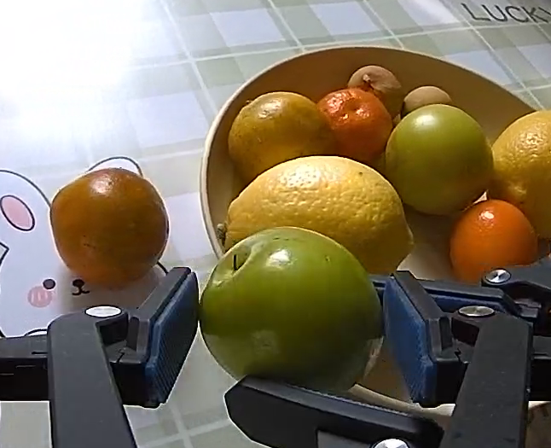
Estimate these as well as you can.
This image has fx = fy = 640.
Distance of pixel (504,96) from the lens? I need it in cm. 31.4 centimeters
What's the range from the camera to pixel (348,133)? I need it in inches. 10.5 inches
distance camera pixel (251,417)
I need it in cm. 14.8 centimeters
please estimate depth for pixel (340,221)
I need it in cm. 20.5 centimeters
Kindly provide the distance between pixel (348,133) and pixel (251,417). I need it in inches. 5.9 inches
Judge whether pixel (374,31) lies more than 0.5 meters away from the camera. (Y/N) N
